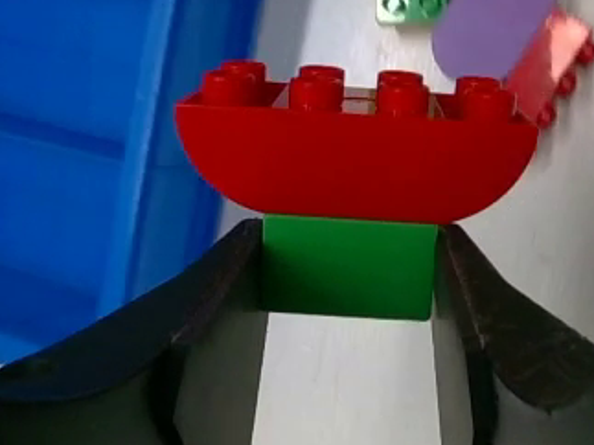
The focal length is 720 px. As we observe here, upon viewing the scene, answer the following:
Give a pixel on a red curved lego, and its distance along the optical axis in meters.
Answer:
(355, 142), 0.125 meters

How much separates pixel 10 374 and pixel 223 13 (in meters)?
0.28

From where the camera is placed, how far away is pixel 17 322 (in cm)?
34.3

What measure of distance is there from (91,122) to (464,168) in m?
0.31

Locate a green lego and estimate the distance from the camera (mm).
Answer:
(348, 267), 133 mm

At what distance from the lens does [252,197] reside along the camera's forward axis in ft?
0.43

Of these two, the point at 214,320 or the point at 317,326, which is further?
the point at 317,326

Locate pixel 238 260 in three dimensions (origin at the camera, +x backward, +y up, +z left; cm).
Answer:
(-12.2, -0.6, 0.9)

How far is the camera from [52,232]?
0.41 meters

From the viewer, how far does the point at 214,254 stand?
0.12 m

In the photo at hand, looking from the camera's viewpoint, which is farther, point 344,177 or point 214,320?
point 344,177

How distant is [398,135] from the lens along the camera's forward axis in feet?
0.41

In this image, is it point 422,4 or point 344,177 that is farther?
point 422,4

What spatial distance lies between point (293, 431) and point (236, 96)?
274 millimetres

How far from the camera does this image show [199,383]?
0.10 m

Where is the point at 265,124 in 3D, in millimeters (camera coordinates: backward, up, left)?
(-126, 17, 5)

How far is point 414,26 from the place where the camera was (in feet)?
1.09

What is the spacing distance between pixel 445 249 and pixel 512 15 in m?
0.20

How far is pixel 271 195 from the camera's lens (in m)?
0.13
